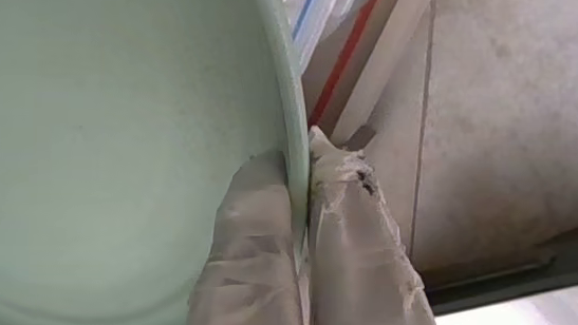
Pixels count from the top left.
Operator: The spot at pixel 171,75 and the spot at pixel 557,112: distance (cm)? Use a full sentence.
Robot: The Euclidean distance from the spot at pixel 171,75 to the spot at pixel 557,112 measures 56.6 centimeters.
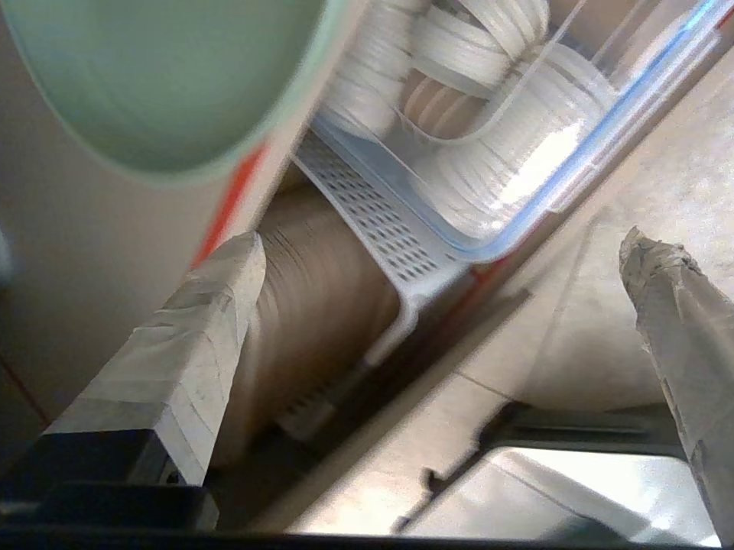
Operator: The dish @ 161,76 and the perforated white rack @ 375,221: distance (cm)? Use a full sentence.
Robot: The Euclidean distance from the dish @ 161,76 to the perforated white rack @ 375,221 measures 29.5 centimeters.
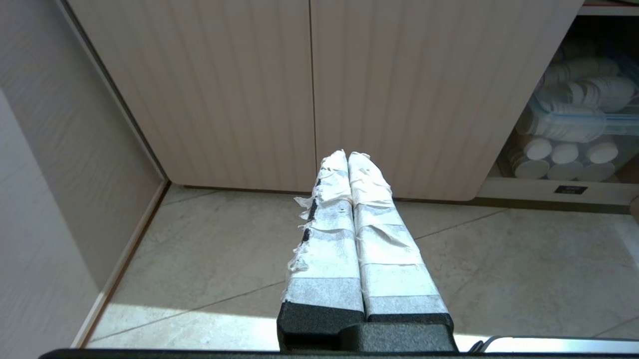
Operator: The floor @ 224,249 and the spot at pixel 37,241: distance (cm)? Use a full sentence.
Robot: The Euclidean distance from the floor @ 224,249 to the spot at pixel 37,241 measures 38.1 centimeters.
